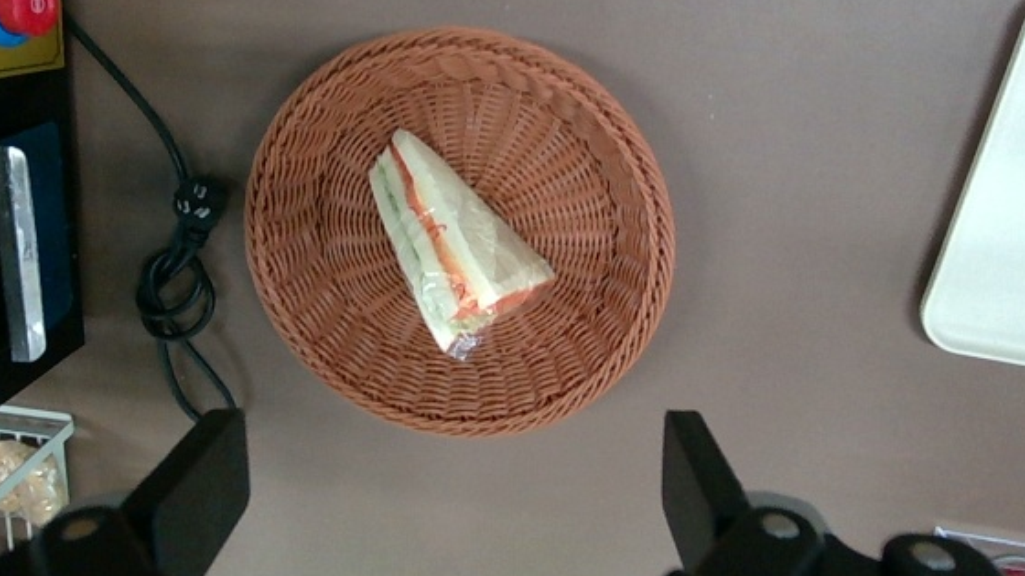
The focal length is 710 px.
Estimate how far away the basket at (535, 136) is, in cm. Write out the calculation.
Real span ≈ 28.9 cm
Edge pixels: (248, 232), (672, 232)
Apparent span = 672 - 248 = 424 px
Depth = focal length × real span / apparent span = 710 × 28.9 / 424 = 48.4 cm
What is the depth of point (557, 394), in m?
0.514
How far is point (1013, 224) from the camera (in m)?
0.496
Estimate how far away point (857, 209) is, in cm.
50.5
